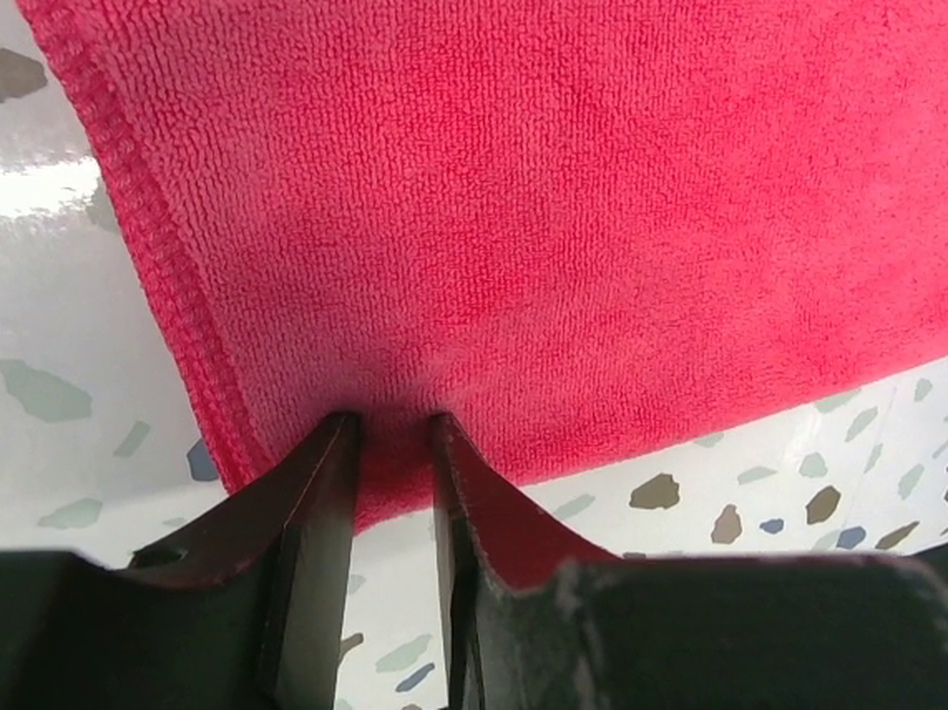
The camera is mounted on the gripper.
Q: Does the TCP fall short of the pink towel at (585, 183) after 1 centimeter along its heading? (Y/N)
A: Y.
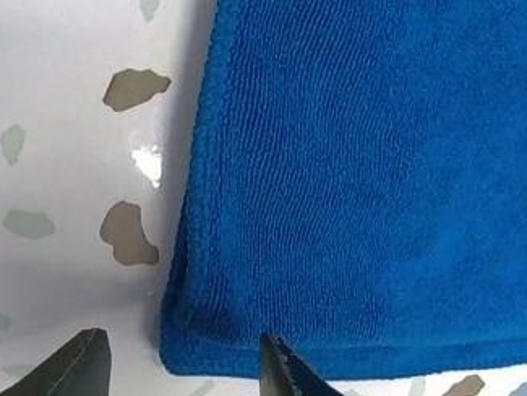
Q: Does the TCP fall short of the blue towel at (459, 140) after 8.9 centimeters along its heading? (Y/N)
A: N.
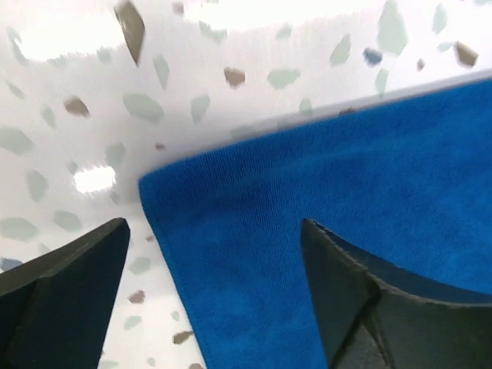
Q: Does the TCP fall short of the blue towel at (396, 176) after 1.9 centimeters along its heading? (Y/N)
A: Y.
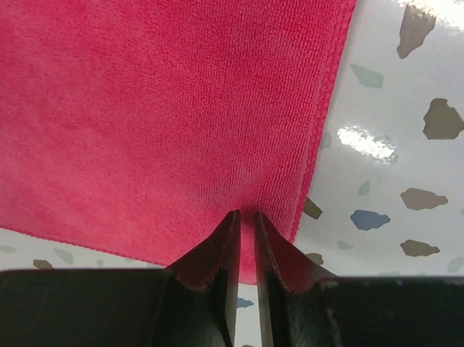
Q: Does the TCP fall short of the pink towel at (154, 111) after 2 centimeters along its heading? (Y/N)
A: Y.
